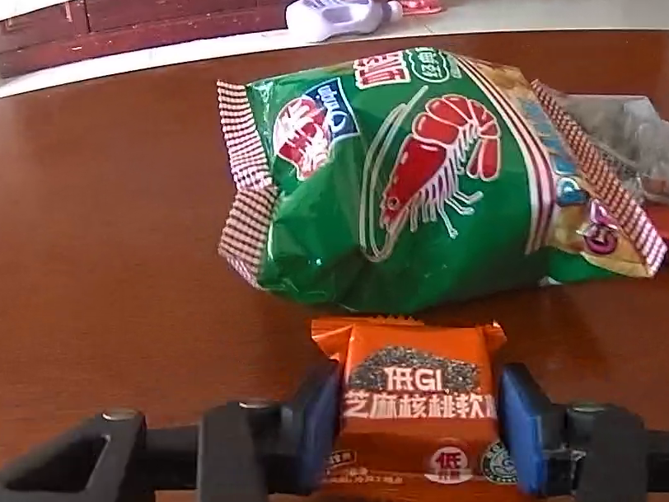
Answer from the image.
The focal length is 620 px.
Which is nearer to us in this shot, the green bag at [413, 179] or the orange packet at [417, 439]?
[1] the green bag
[2] the orange packet
=> [2] the orange packet
Planning a pinch grasp on the green bag at [413, 179]: how wide is it?
[1] 31.0 cm
[2] 16.2 cm
[3] 8.5 cm
=> [3] 8.5 cm
Report the point-to-point distance between the orange packet at [417, 439] and the green bag at [413, 179].
[1] 8.4 cm
[2] 4.0 cm
=> [1] 8.4 cm
